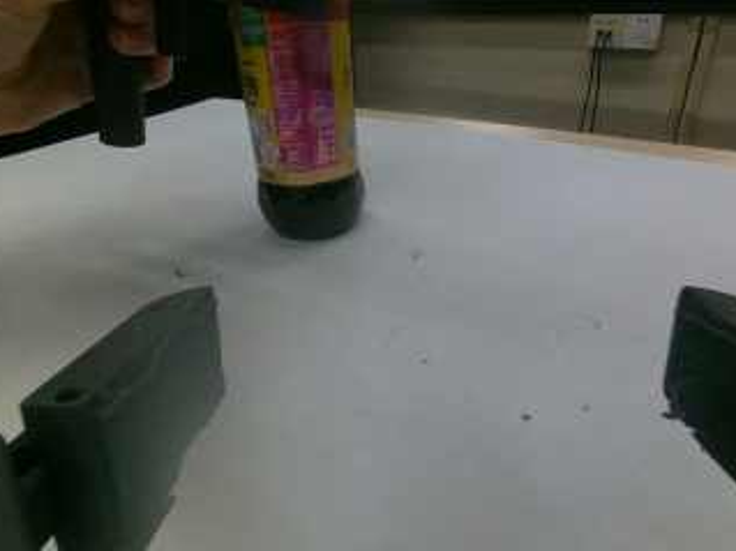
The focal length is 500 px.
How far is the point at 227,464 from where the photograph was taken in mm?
170

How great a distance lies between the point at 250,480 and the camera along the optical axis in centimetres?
16.4

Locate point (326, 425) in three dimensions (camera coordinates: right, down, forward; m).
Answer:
(-0.014, 0.054, 0.180)

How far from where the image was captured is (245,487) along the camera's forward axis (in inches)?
6.37

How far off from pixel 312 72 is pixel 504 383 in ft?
0.587

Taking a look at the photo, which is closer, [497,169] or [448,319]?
[448,319]

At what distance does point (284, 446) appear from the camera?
0.572 feet

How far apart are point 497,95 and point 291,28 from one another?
4.649 ft

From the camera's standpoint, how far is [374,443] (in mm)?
171

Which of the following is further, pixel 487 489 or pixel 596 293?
pixel 596 293

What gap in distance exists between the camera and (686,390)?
0.085 m

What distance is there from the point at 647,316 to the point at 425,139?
29.1cm

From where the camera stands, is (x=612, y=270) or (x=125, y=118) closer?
(x=612, y=270)

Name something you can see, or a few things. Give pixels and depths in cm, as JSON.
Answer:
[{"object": "bottle", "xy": [303, 125], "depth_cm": 26.7}]

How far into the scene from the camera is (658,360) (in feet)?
0.627

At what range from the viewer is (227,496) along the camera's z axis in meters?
0.160

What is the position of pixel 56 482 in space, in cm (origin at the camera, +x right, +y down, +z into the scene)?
(-3.7, 2.5, 6.3)

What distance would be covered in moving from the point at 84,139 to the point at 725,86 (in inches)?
56.39
